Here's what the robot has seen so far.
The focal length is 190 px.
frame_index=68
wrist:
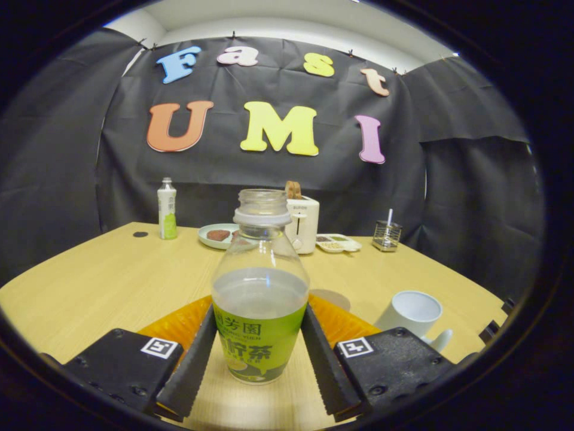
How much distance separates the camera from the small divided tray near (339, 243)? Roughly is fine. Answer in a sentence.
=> Along the camera's viewing axis, the small divided tray near (339, 243) is 625mm out.
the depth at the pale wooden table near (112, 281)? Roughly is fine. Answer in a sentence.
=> The distance between the lens and the pale wooden table near (112, 281) is 222mm.
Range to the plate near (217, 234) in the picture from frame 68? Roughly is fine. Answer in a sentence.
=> Relative to the camera, the plate near (217, 234) in the picture from frame 68 sits at a depth of 575mm.
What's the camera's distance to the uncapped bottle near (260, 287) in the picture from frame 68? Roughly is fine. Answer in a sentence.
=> The range from the camera to the uncapped bottle near (260, 287) in the picture from frame 68 is 88mm.
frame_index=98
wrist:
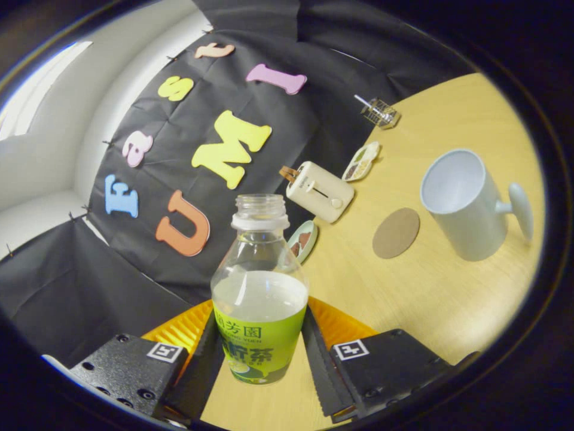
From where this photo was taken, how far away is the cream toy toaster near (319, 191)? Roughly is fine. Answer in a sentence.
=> By my estimate, the cream toy toaster near (319, 191) is 523mm from the camera.
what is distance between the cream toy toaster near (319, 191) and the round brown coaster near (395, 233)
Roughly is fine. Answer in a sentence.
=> From the cream toy toaster near (319, 191) to the round brown coaster near (395, 233) it is 271mm.
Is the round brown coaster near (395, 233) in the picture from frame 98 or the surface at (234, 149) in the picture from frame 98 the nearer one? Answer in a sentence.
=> When the round brown coaster near (395, 233) in the picture from frame 98 and the surface at (234, 149) in the picture from frame 98 are compared by distance to the camera, the closer is the round brown coaster near (395, 233) in the picture from frame 98.
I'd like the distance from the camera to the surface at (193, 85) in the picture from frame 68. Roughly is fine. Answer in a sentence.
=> The z-distance from the camera to the surface at (193, 85) in the picture from frame 68 is 668mm.
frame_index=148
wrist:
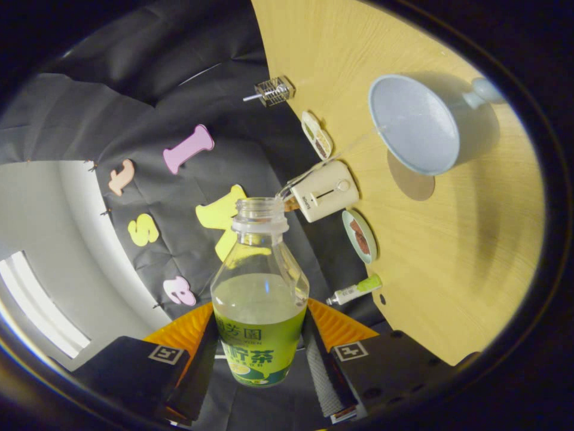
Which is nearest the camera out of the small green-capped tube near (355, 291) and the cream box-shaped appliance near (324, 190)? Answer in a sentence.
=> In the depth comparison of the small green-capped tube near (355, 291) and the cream box-shaped appliance near (324, 190), the closer one is the cream box-shaped appliance.
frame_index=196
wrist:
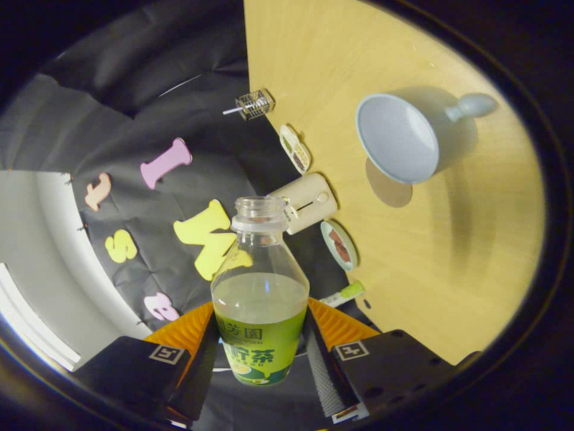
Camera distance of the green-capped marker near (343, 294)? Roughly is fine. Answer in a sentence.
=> Along the camera's viewing axis, the green-capped marker near (343, 294) is 609mm out.
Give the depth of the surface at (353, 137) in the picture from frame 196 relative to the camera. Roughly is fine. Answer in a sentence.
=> The surface at (353, 137) in the picture from frame 196 is at a depth of 332mm.
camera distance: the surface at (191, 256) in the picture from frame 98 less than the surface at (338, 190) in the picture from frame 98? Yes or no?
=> no
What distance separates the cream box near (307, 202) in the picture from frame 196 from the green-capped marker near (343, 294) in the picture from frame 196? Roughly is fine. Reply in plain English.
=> Straight-line distance, the cream box near (307, 202) in the picture from frame 196 to the green-capped marker near (343, 294) in the picture from frame 196: 409mm.
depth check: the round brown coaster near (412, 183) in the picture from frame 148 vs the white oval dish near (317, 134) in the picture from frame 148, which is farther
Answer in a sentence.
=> Between the round brown coaster near (412, 183) in the picture from frame 148 and the white oval dish near (317, 134) in the picture from frame 148, the more distant from the lens is the white oval dish.
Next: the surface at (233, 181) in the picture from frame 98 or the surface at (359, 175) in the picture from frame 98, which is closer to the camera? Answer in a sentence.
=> Of the surface at (359, 175) in the picture from frame 98 and the surface at (233, 181) in the picture from frame 98, the one nearer the lens is the surface at (359, 175) in the picture from frame 98.
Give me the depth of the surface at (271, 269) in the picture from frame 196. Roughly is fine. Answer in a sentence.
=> The depth of the surface at (271, 269) in the picture from frame 196 is 93mm.
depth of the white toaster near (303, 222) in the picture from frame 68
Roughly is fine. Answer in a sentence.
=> The depth of the white toaster near (303, 222) in the picture from frame 68 is 508mm.
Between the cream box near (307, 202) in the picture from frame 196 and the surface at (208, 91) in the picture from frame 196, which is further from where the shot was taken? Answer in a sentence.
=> From the camera's viewpoint, the farther of the surface at (208, 91) in the picture from frame 196 and the cream box near (307, 202) in the picture from frame 196 is the surface at (208, 91) in the picture from frame 196.
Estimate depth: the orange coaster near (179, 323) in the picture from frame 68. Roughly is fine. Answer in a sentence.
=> The z-distance from the camera to the orange coaster near (179, 323) in the picture from frame 68 is 80mm.
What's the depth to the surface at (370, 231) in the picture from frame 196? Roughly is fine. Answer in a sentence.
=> Relative to the camera, the surface at (370, 231) in the picture from frame 196 sits at a depth of 497mm.
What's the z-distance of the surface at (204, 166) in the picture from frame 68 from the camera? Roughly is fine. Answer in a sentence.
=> Relative to the camera, the surface at (204, 166) in the picture from frame 68 sits at a depth of 728mm.
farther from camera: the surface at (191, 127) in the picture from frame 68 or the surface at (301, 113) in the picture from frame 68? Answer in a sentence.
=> Out of the surface at (191, 127) in the picture from frame 68 and the surface at (301, 113) in the picture from frame 68, the one further from the camera is the surface at (301, 113) in the picture from frame 68.
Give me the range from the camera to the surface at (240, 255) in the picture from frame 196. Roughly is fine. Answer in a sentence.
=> The surface at (240, 255) in the picture from frame 196 appears at a camera distance of 96mm.
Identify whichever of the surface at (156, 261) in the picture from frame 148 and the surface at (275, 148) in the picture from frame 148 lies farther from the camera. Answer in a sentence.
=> Between the surface at (156, 261) in the picture from frame 148 and the surface at (275, 148) in the picture from frame 148, the object deeper in the scene is the surface at (156, 261) in the picture from frame 148.
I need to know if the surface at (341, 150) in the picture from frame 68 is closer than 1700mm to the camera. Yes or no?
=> yes
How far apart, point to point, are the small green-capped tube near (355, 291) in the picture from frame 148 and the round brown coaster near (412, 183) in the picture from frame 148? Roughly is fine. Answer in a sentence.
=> In the real scene, the small green-capped tube near (355, 291) in the picture from frame 148 and the round brown coaster near (412, 183) in the picture from frame 148 are separated by 477mm, point to point.
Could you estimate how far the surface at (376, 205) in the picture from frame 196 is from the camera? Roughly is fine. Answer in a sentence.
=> The surface at (376, 205) in the picture from frame 196 sits 405mm from the camera.
